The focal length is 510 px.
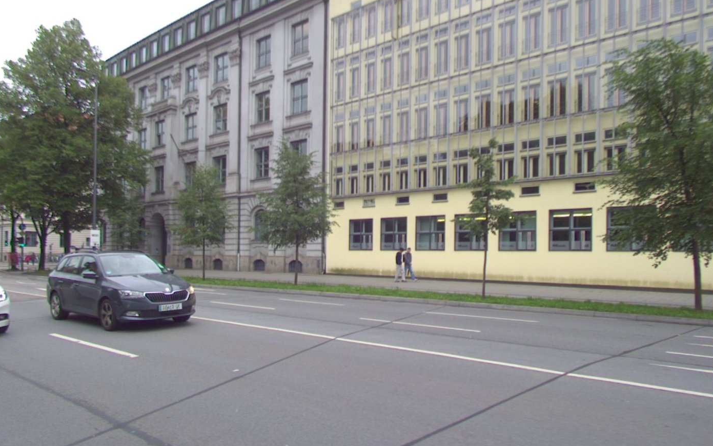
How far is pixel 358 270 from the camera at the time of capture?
31981mm

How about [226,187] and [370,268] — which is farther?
[226,187]

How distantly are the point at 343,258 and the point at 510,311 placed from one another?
20.0m

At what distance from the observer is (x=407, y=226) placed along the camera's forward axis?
36.0 meters

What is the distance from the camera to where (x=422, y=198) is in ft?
96.1

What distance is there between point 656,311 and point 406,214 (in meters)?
17.7

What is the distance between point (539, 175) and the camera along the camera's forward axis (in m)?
24.9

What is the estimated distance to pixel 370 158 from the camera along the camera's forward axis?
3183cm

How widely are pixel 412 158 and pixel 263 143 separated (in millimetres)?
13804

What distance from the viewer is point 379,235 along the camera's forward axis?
3109cm

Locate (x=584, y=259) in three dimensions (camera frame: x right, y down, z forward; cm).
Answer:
(1033, 165, 2363)

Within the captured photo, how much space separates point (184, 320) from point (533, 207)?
64.6ft

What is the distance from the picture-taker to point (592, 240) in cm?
2349

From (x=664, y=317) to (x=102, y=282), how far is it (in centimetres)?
1296

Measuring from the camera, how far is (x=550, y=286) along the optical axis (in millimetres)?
22314

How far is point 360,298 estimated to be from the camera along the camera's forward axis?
17080 millimetres

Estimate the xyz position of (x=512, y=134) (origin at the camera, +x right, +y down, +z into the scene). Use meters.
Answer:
(7.77, -4.30, 26.11)

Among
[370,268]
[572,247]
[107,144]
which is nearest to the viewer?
[572,247]

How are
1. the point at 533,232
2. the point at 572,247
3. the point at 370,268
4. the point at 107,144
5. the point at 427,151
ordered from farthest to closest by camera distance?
the point at 107,144 → the point at 370,268 → the point at 427,151 → the point at 533,232 → the point at 572,247

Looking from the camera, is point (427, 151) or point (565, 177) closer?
point (565, 177)

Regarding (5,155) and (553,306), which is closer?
(553,306)

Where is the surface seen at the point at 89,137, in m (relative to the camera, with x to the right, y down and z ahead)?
(-20.83, -6.45, 39.40)

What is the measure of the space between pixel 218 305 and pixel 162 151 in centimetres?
3791
